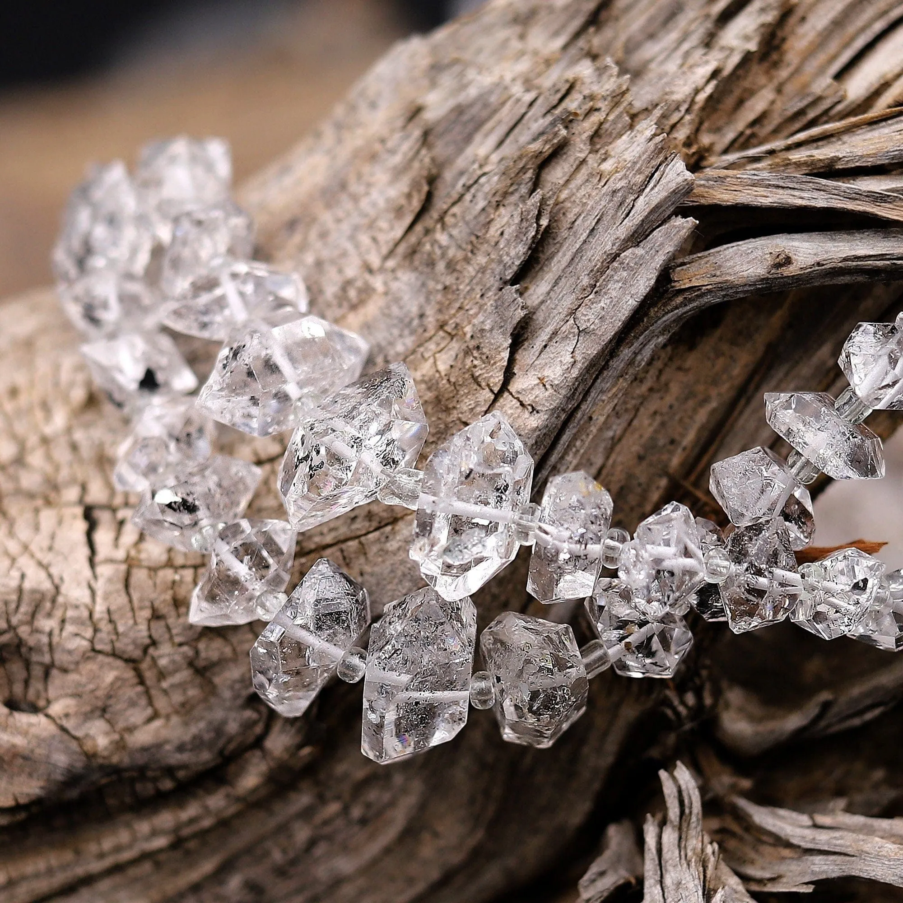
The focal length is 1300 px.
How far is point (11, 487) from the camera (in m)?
0.11
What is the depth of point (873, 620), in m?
0.10
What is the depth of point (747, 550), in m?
0.10
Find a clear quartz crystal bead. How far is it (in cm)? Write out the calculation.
Position in the image: (471, 506)
Edge pixels: (444, 597), (498, 414)
Apparent size = sqrt((498 - 444)**2 + (597 - 414)**2) = 191 px
Real size ~ 1.4 cm
Depth = focal length * real size / apparent size = 1300 * 1.4 / 191 = 9.5 cm
